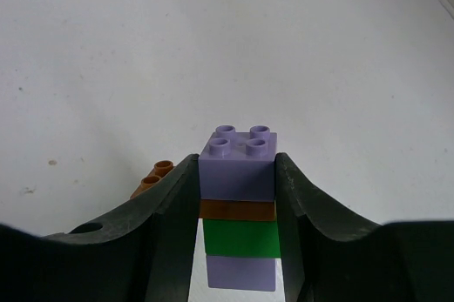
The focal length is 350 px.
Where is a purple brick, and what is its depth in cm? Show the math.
Pixel: (242, 273)
Edge pixels: (207, 272), (274, 275)
Size in pixels = √((274 - 207)² + (275 - 272)²) = 67 px
Real size ≈ 3.1 cm
Depth = focal length × real size / size in pixels = 350 × 3.1 / 67 = 16.2 cm
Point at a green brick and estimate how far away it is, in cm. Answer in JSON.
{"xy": [228, 238], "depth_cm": 14.9}
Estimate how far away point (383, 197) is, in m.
0.35
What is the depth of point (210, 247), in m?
0.15
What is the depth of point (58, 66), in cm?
30.4
